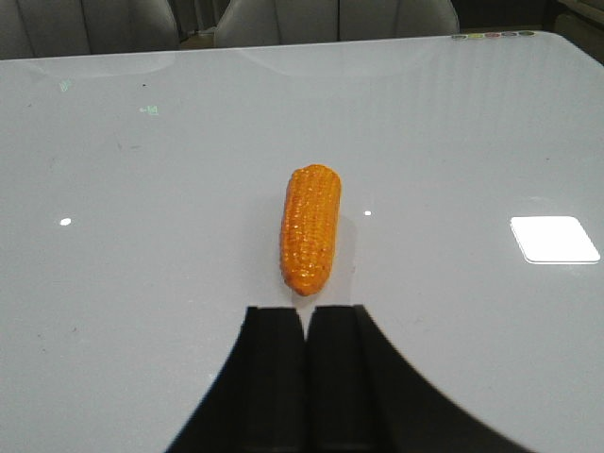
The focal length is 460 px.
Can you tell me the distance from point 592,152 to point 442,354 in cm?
30.5

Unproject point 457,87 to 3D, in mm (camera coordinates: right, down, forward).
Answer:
(209, -170, 619)

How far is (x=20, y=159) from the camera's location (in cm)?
53.2

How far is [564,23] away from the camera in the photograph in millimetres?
1497

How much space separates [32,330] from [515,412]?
1.016 ft

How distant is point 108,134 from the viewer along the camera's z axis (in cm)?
56.9

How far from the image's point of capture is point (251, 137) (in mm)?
539

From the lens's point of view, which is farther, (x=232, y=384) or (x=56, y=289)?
(x=56, y=289)

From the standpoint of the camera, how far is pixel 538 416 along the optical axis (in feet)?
0.826

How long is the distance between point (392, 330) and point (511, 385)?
74 millimetres

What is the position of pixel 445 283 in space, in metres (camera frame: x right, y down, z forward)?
(0.105, 0.049, 0.333)

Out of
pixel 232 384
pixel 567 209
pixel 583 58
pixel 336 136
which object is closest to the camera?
pixel 232 384

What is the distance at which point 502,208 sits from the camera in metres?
0.398

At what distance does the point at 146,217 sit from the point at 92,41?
91.5 cm

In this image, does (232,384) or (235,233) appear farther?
(235,233)

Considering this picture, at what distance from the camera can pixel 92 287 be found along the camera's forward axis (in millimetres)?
353

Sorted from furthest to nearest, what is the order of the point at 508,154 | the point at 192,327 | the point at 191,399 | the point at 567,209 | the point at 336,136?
1. the point at 336,136
2. the point at 508,154
3. the point at 567,209
4. the point at 192,327
5. the point at 191,399

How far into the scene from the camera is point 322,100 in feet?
2.010

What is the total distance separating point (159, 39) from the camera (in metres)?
1.045

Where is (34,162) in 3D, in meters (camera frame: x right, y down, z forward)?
(-0.294, -0.059, 0.521)

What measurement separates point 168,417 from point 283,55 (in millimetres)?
640

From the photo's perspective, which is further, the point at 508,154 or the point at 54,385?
the point at 508,154

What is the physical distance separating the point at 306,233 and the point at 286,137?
0.230 metres
